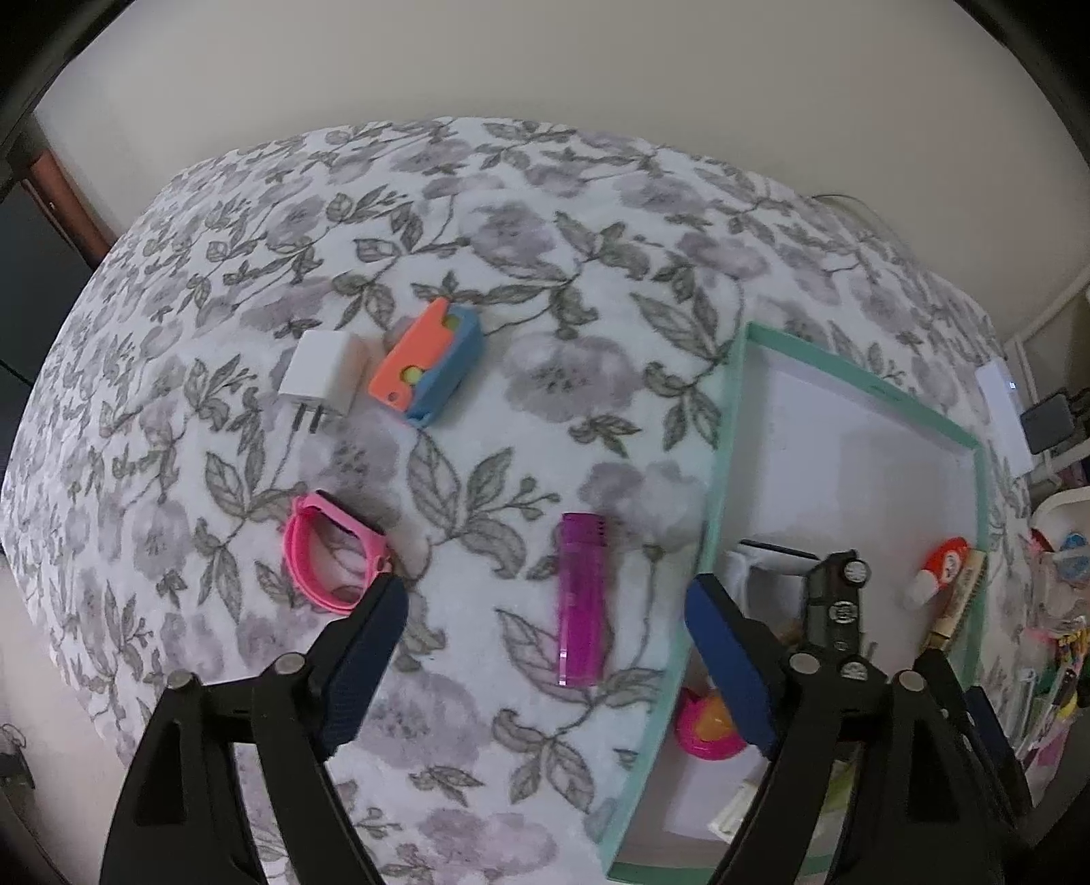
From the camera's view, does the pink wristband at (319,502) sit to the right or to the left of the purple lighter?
left
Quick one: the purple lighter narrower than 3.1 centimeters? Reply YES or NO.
YES
